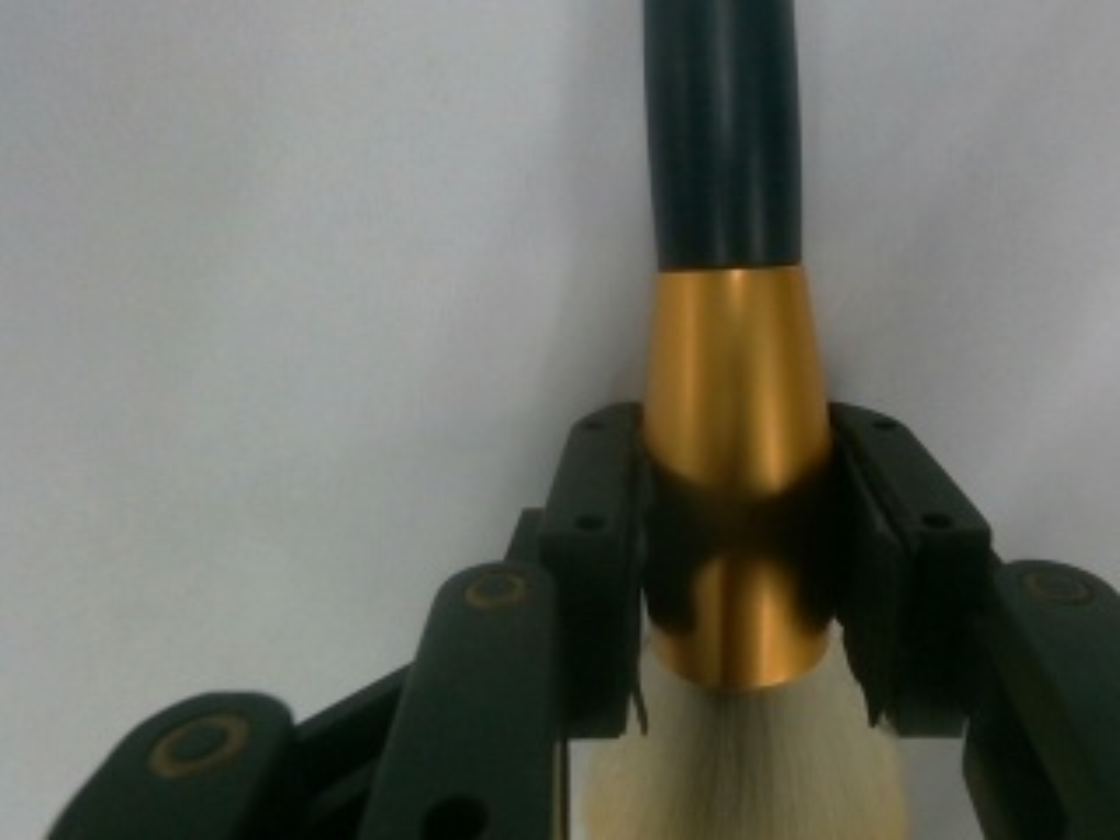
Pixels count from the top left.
* **the gold ferrule len:** 0.043 m.
